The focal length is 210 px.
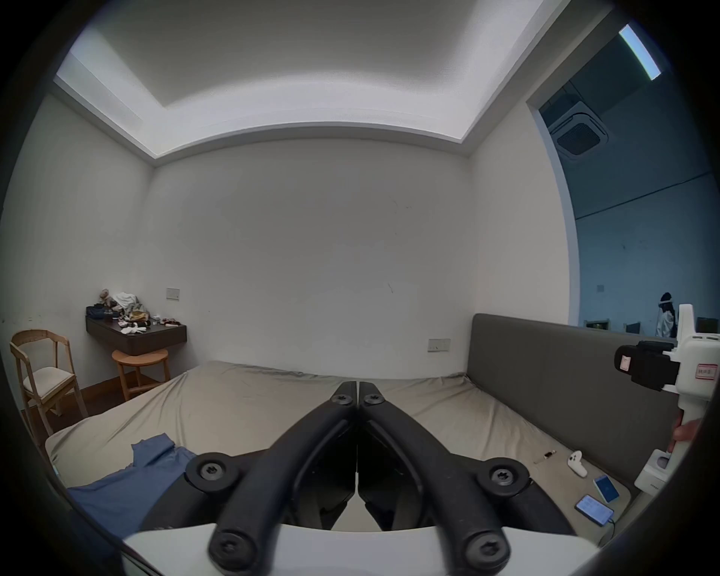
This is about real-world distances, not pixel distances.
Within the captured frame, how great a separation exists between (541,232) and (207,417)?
1.872 metres

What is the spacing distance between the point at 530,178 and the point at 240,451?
1.894 metres

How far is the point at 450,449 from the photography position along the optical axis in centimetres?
64.2

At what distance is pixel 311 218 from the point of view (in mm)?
1447

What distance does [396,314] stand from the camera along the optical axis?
4.772ft

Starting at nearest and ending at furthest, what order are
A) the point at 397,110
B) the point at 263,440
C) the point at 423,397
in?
the point at 263,440 → the point at 423,397 → the point at 397,110

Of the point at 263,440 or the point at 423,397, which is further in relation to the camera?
the point at 423,397

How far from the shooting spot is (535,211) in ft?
2.829

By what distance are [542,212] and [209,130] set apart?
9.009 feet

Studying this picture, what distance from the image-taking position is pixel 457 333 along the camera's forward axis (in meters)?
1.473

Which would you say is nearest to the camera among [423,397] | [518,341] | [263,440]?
[263,440]

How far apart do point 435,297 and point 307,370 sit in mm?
1045

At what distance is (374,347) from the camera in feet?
4.724

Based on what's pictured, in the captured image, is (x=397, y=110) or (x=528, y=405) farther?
(x=397, y=110)

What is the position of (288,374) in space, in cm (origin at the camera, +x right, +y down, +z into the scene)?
(-49.8, 59.2, 135.6)

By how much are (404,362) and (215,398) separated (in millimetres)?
1233

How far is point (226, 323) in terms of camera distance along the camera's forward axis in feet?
4.566

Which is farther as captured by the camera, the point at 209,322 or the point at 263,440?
the point at 209,322

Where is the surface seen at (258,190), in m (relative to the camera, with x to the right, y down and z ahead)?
(-0.795, -0.774, 1.434)

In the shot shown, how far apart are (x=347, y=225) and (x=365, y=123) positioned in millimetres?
883

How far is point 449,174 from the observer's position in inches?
59.67

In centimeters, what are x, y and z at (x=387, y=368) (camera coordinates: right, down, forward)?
(19.6, 56.0, 144.1)

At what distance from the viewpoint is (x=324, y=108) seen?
1.378 metres
